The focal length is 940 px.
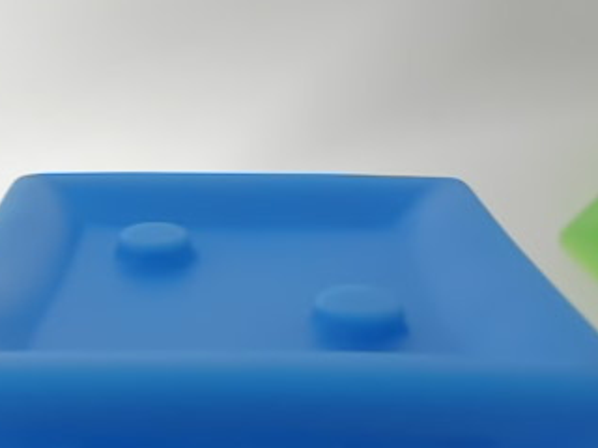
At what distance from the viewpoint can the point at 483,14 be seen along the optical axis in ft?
0.736

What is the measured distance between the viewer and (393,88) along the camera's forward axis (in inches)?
9.01

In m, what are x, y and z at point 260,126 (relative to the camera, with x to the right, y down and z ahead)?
(-0.009, -0.024, 0.231)

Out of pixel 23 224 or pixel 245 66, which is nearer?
pixel 23 224

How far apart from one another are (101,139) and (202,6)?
0.041m

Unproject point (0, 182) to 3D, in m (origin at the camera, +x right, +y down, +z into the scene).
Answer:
(-0.074, -0.010, 0.233)

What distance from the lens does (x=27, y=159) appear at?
0.759 ft

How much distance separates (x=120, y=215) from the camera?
102 mm

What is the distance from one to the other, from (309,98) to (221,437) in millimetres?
165

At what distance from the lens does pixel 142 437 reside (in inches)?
2.76

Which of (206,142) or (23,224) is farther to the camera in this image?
(206,142)

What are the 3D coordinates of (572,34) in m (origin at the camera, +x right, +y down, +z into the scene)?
(0.064, -0.045, 0.226)

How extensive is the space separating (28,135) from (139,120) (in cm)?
2.7

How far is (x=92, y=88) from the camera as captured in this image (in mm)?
227

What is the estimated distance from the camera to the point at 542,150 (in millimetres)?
235

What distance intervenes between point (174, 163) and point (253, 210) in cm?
13.2

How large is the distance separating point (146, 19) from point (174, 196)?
5.05 inches

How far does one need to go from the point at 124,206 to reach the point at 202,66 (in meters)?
0.128

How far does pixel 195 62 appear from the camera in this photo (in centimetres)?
22.5

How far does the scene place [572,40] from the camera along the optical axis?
0.227 metres
